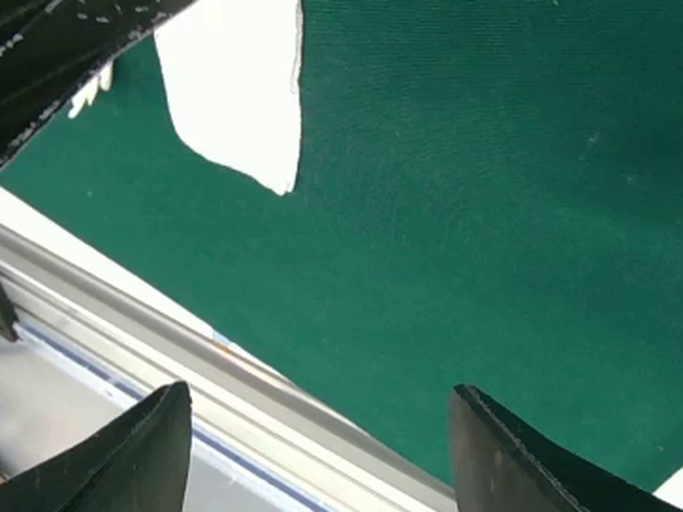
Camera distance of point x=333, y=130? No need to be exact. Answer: 20 centimetres
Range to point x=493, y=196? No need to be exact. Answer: 19 centimetres
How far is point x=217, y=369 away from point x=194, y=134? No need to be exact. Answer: 15 centimetres
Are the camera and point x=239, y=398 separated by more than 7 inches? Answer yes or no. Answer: yes
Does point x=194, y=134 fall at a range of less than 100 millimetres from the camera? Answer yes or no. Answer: no
